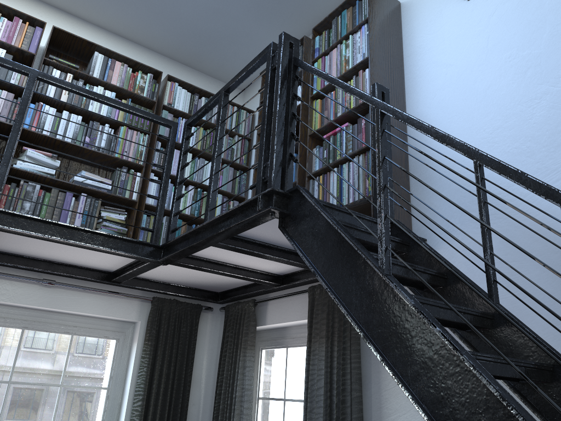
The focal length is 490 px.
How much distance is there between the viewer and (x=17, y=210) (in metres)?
3.07

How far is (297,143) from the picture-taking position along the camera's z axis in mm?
3182

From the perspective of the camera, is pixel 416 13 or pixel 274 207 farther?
pixel 416 13

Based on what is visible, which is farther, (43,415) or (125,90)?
(125,90)

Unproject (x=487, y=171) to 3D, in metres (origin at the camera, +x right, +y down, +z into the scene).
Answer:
(0.97, -0.09, 2.26)

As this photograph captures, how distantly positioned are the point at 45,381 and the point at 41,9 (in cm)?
279

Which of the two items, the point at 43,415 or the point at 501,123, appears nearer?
the point at 501,123

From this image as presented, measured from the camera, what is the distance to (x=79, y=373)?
337 cm

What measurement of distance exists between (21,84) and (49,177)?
0.69 m

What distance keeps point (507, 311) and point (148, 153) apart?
2903mm

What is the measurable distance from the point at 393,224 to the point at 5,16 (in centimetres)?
311

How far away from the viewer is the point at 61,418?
3232 millimetres

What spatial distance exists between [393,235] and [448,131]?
2.24 feet

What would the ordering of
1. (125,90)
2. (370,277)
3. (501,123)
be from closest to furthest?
(370,277) < (501,123) < (125,90)

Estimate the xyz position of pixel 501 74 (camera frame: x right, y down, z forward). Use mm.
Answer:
(1069, -565, 2353)

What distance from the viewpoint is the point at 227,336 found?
11.7 ft

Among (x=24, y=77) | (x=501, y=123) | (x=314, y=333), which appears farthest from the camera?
(x=24, y=77)

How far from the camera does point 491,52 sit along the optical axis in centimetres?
244

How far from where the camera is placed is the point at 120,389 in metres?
3.48

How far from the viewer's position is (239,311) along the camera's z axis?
11.6 ft

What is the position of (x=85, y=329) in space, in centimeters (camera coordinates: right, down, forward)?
(-139, 98, 345)

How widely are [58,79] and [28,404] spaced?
6.85ft

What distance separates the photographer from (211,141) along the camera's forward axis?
13.4 ft
